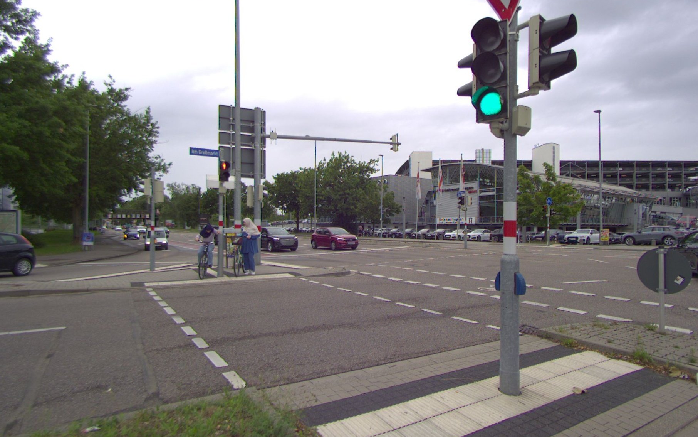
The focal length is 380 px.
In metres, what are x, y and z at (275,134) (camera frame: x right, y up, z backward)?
(-3.19, 3.48, -16.41)

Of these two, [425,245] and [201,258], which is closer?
[201,258]

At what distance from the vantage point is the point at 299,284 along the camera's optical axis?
8993mm

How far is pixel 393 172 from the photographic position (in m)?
77.8

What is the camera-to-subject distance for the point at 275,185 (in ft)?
215

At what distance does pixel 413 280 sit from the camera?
9.98 metres

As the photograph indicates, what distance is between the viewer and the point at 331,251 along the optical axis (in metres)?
20.7

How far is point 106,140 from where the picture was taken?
2961 centimetres

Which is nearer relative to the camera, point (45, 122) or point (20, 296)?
point (20, 296)

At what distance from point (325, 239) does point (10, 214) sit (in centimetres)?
1726

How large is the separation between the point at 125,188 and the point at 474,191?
48257 mm

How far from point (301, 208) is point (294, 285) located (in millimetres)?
58649

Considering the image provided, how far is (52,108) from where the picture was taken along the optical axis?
65.1ft

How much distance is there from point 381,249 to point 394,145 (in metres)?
5.52

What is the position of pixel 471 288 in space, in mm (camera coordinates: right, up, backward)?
(2840, -1566, -8783)

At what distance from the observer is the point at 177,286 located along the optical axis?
28.2 feet

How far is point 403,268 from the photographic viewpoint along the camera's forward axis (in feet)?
40.5

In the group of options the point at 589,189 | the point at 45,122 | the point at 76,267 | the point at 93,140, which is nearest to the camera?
the point at 76,267

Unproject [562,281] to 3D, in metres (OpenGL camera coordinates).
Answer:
(5.44, -1.54, -9.66)

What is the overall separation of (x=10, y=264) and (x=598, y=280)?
57.4 feet

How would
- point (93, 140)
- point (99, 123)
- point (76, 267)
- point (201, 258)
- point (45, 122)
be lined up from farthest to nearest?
point (93, 140) → point (99, 123) → point (45, 122) → point (76, 267) → point (201, 258)

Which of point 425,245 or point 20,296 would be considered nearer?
point 20,296

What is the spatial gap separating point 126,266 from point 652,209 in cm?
9469
